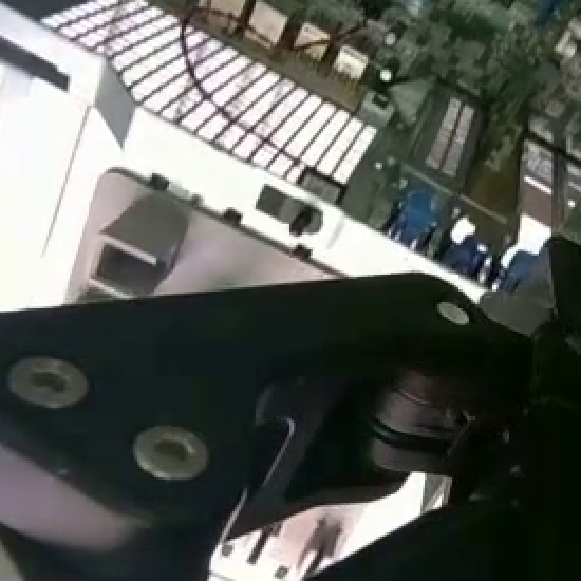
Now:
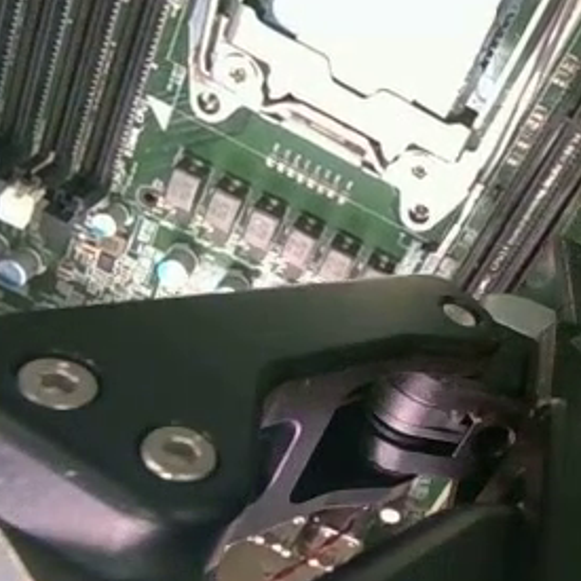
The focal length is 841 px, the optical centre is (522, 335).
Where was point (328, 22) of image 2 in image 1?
out of view
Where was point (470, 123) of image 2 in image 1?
out of view
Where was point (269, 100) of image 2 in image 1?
out of view
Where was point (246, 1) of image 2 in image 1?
out of view
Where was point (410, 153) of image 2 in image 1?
out of view
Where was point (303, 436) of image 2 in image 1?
on the gripper
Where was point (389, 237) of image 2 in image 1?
out of view
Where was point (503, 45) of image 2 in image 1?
out of view
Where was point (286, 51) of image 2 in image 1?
out of view
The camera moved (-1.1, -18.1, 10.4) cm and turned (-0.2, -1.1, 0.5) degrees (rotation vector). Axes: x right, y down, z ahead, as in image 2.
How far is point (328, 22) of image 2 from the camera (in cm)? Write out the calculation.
In image 1: out of view, so can't triangulate
Estimated depth ≈ 18.2 cm
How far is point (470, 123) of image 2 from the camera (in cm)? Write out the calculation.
In image 1: out of view, so can't triangulate
Estimated depth ≈ 19.5 cm
